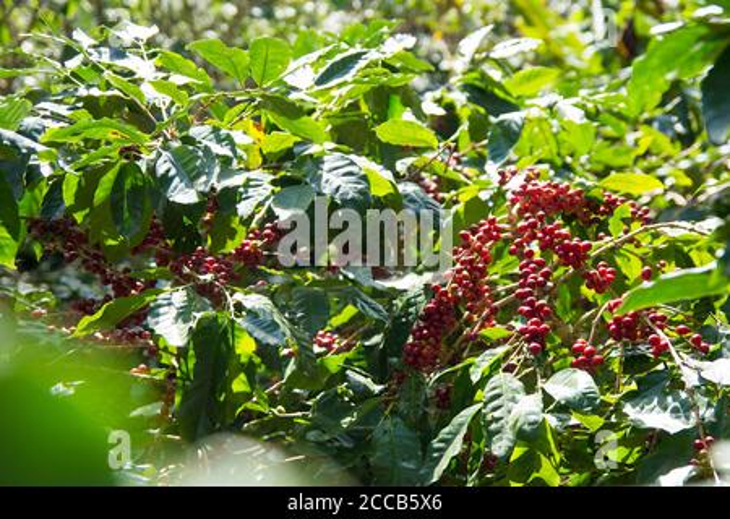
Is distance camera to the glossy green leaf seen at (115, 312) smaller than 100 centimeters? no
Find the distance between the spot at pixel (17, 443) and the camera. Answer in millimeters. 955 millimeters
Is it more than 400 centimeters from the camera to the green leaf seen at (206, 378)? no
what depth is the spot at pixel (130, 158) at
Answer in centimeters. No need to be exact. 192 centimeters
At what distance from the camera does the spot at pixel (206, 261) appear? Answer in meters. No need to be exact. 1.92 meters
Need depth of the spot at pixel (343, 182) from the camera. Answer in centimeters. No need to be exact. 186 centimeters
